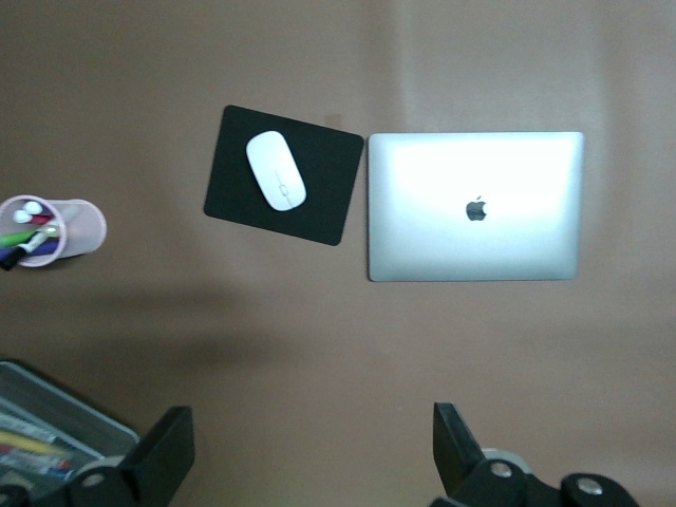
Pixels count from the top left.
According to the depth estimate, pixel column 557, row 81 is 22 in from the camera.
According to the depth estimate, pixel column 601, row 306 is 24 in from the camera.
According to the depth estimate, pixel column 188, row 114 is 23 in from the camera.
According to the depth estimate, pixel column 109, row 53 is 23 in from the camera.
